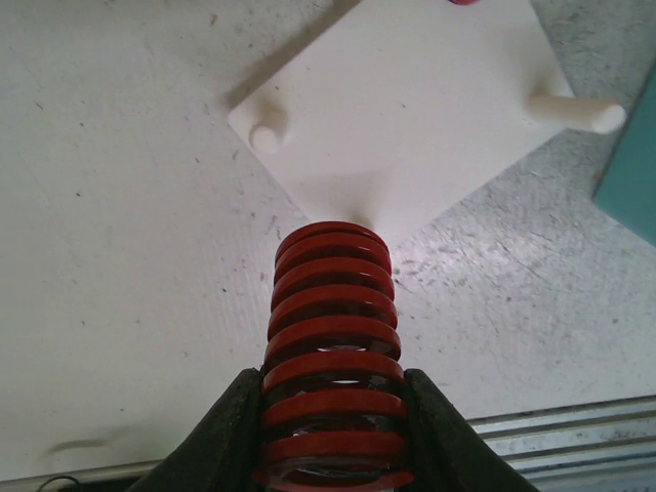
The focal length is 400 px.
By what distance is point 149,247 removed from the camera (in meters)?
0.254

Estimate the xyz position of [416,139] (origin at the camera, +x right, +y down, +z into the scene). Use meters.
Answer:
(0.045, -0.061, 0.220)

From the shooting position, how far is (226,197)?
0.244 m

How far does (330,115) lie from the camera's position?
213 mm

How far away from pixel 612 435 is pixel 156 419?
0.380 m

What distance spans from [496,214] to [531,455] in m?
0.230

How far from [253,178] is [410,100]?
10.0 cm

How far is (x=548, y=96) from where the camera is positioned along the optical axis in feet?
0.665

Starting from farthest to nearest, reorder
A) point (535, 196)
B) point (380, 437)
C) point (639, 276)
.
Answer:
point (639, 276) → point (535, 196) → point (380, 437)

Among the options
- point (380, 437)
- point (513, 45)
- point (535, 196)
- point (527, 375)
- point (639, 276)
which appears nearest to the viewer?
point (380, 437)

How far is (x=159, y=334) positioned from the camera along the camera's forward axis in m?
0.280

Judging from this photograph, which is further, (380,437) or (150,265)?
(150,265)

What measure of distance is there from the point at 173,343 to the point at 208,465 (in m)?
0.252

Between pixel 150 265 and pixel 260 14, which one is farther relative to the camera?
pixel 150 265

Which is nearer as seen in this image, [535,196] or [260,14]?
[260,14]

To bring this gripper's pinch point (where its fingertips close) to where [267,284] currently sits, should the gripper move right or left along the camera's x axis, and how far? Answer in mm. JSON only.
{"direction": "left", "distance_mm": 46}

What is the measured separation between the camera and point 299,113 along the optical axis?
0.212 metres

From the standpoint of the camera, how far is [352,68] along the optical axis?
0.205m

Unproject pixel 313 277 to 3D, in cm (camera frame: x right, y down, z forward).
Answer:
(-0.5, 0.6, 9.4)

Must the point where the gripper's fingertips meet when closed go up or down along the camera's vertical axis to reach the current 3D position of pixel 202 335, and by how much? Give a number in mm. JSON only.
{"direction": "down", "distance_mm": 26}

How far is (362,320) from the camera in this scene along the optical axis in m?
0.086

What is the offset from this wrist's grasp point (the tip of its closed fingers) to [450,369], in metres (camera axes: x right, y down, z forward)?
(0.088, 0.057, 0.210)

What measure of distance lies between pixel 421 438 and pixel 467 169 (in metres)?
0.187

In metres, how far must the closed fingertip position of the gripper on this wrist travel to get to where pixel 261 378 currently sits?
0.020

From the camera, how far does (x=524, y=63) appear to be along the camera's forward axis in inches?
8.17

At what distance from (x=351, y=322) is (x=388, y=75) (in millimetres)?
163

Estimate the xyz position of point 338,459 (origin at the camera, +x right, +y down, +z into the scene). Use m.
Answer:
(0.001, 0.036, 0.069)
